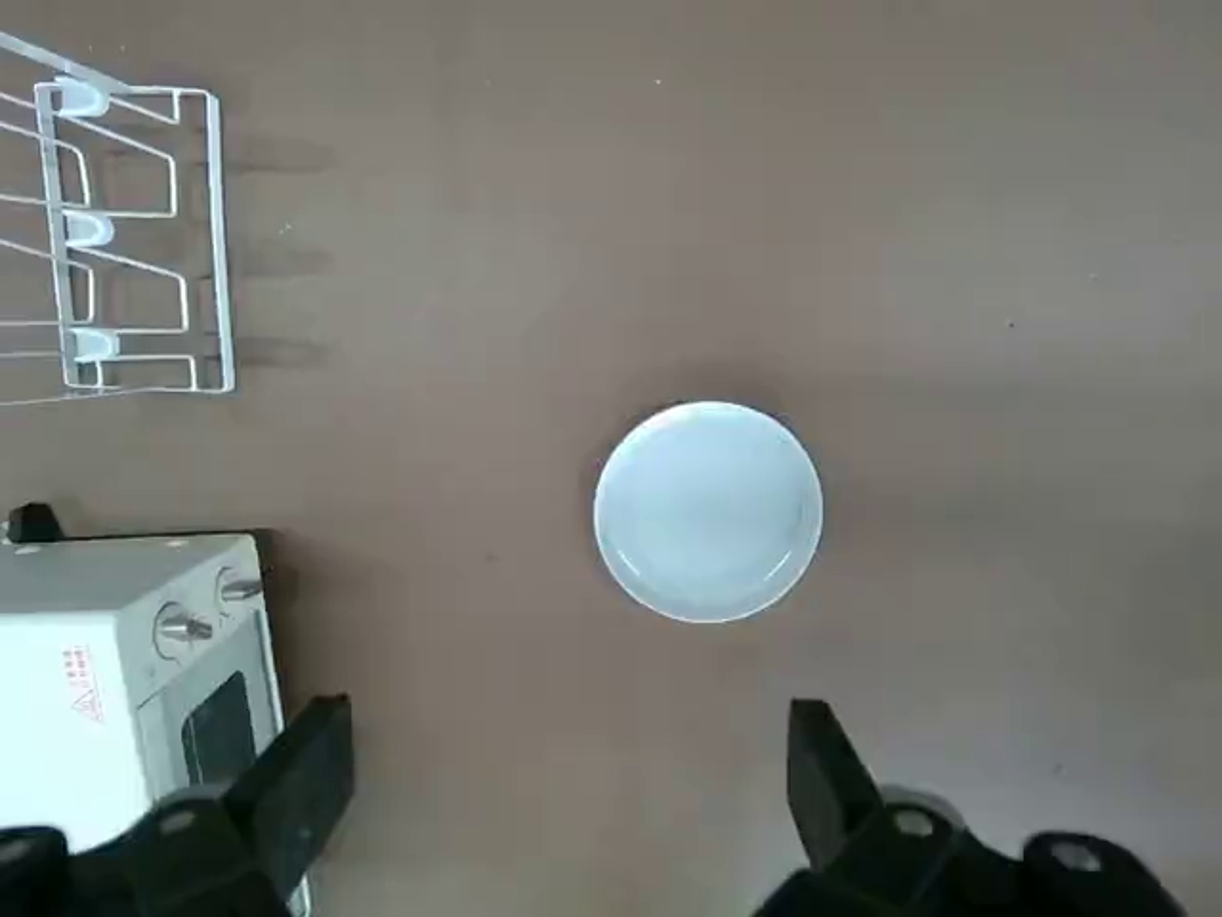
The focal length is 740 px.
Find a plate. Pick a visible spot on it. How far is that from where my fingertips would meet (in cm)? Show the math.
Where the fingertips would meet: pixel (575, 709), depth ~ 15.6 cm
Plate: pixel (707, 495), depth ~ 61.3 cm
Ahead = object depth - fingertip depth = 61.3 - 15.6 = 45.7 cm
Right of the fingertips ~ 8.5 cm
Down from the fingertips ~ -2.9 cm
Straight-line distance = sqrt(ahead**2 + right**2 + down**2) = sqrt(45.7**2 + 8.5**2 + (-2.9)**2) = 46.6 cm
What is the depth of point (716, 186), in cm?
57.3
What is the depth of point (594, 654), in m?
0.65
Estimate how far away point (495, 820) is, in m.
0.68
